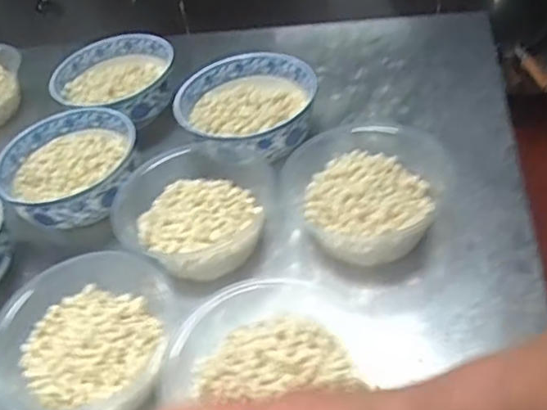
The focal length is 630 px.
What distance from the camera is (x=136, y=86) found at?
0.862m

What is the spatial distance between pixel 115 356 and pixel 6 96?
21.39 inches

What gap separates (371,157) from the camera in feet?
2.272

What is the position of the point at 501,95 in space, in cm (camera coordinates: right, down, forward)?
(30.2, -14.5, 83.8)

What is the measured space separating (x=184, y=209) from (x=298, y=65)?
0.249 meters

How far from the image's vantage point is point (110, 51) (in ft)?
3.029

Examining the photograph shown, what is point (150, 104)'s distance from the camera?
84.1cm

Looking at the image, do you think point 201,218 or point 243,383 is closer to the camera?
point 243,383

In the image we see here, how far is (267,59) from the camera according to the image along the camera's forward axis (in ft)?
2.663

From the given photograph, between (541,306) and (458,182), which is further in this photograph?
(458,182)

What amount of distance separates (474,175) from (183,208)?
328mm

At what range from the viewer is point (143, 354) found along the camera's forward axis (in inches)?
22.54

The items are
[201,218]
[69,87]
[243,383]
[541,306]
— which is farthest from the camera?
[69,87]

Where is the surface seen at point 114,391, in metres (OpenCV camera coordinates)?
(-0.139, 0.163, 0.548)

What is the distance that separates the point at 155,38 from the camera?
89.7 cm

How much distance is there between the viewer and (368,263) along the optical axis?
2.093 feet

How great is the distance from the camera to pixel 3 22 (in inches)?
75.83

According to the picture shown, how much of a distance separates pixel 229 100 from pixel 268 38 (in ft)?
0.889

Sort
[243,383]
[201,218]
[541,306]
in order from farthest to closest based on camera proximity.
[201,218] → [541,306] → [243,383]

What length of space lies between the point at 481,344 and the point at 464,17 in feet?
1.871

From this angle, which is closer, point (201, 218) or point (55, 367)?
point (55, 367)

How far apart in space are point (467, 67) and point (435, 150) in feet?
0.800

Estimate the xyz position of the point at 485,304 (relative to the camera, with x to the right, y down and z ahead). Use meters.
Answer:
(0.198, 0.093, 0.600)
